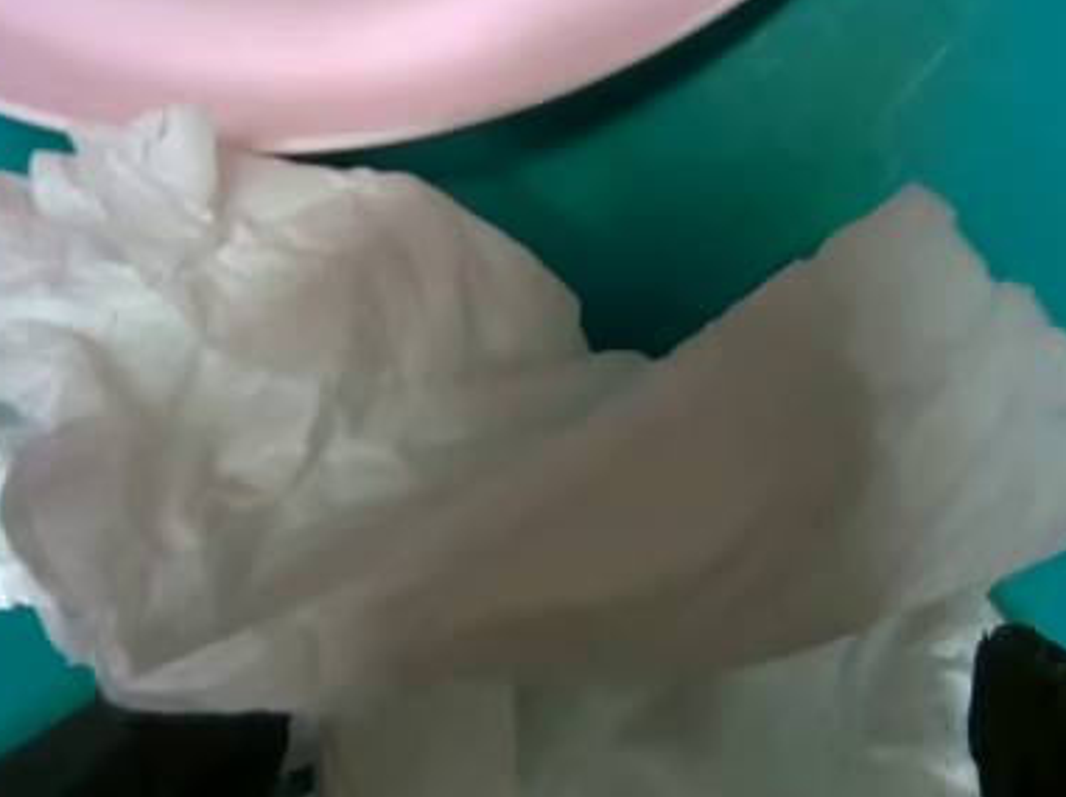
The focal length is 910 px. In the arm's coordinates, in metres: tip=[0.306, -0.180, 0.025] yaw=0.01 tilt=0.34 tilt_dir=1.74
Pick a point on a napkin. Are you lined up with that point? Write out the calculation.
Napkin: pixel (493, 507)
Going straight down, the gripper lands at: (639, 565)
Gap right in the image ≈ -0.009 m
Gap up in the image ≈ 0.024 m
Image right, in the arm's axes = (cos(yaw), sin(yaw)) = (cos(0.01), sin(0.01)) = (1.000, 0.010)
Image up, in the arm's axes = (-sin(yaw), cos(yaw)) = (-0.010, 1.000)
Move = gap right · image right + gap up · image up = -0.009 · (1.000, 0.010) + 0.024 · (-0.010, 1.000) = (-0.009, 0.024) m
Target = tip + move = (0.306, -0.180) + (-0.009, 0.024) = (0.297, -0.156) m
Distance to move = √((-0.009)² + 0.024²) = 0.026 m
Lined up (within 0.02 m)? 0.026 ≥ 0.02, so no
